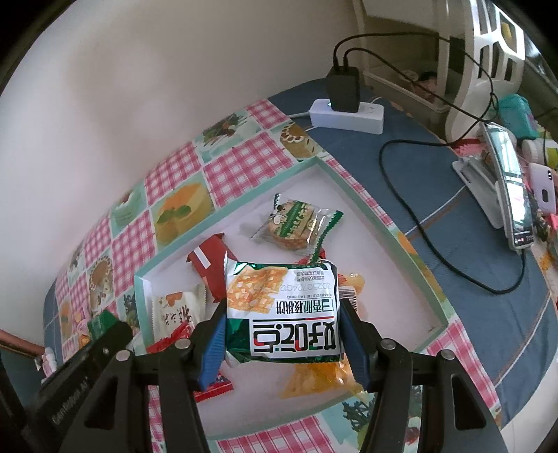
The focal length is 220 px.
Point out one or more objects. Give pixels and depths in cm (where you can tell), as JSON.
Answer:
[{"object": "white pack", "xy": [175, 312], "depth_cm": 20.9}, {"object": "phone stand", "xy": [502, 181]}, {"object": "power strip", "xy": [346, 113], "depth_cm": 25.7}]

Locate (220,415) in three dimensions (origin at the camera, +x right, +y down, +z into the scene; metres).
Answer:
(-0.066, 0.181, 0.168)

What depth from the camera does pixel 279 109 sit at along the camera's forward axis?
1.100 ft

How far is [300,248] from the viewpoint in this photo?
0.216 metres

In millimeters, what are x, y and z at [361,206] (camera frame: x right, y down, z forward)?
(78, -39, 202)

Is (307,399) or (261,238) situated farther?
(261,238)

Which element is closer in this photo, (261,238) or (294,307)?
(294,307)

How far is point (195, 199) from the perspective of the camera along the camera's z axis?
29.8 centimetres

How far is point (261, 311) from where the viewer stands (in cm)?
9.8

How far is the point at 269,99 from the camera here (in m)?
0.365

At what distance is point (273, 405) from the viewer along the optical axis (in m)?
0.164

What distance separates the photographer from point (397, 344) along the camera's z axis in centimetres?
7.0

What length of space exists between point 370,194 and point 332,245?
79 millimetres

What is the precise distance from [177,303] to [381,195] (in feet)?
0.854

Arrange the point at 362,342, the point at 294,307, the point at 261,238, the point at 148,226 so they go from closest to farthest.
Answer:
1. the point at 362,342
2. the point at 294,307
3. the point at 261,238
4. the point at 148,226

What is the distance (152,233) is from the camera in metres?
0.299

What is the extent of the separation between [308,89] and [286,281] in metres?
0.425

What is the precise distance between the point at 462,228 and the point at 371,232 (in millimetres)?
117
